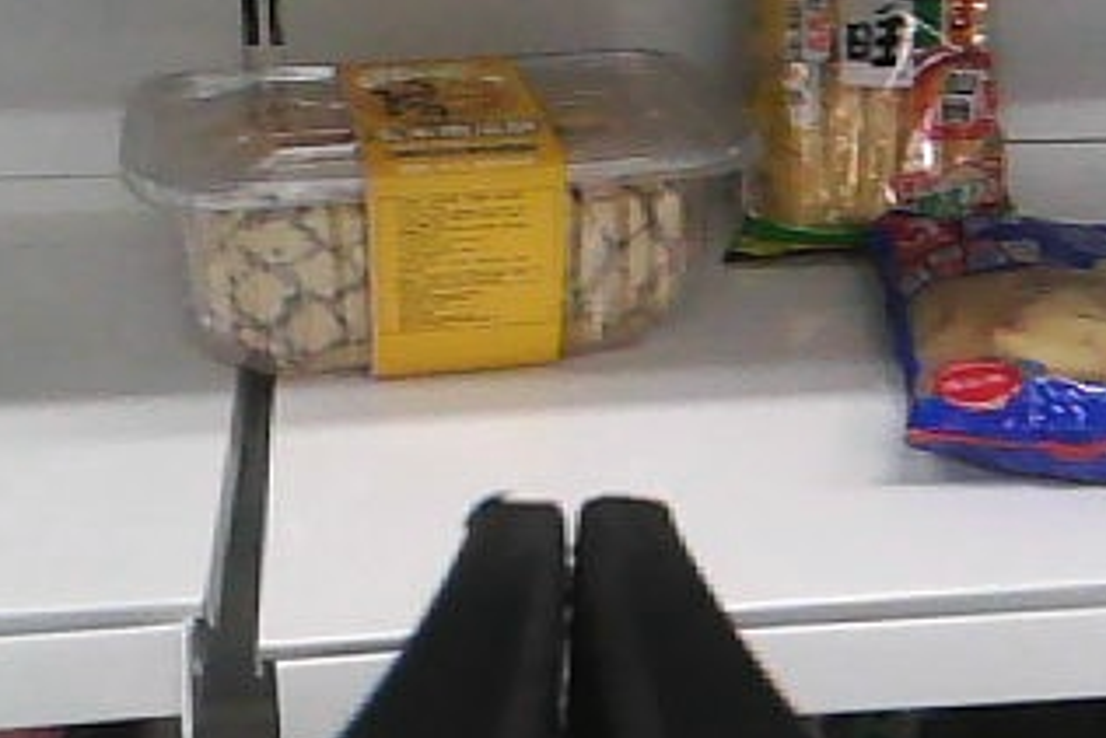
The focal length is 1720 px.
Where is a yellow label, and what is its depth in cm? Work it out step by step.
Pixel: (470, 204)
Opposite edges: (370, 221), (568, 199)
Size in pixels = sqrt((568 - 370)**2 + (221 - 199)**2) = 199 px
Physical size ~ 7.2 cm
Distance from the camera = focal length * physical size / size in pixels = 1720 * 7.2 / 199 = 62.2 cm
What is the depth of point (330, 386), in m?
0.652
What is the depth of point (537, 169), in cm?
62.0
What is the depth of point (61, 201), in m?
0.826
